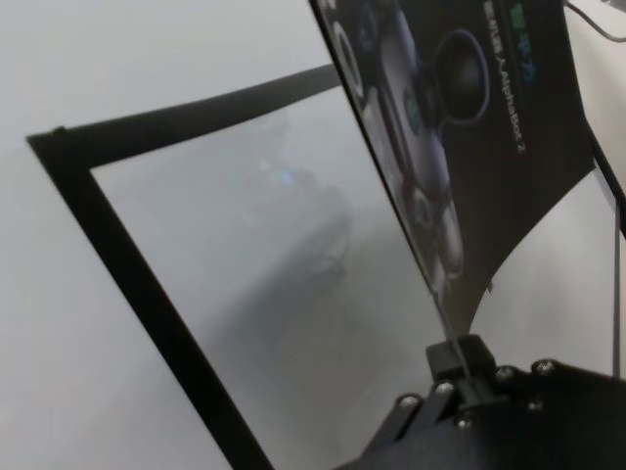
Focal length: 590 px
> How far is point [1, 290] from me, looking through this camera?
around 28.4 centimeters
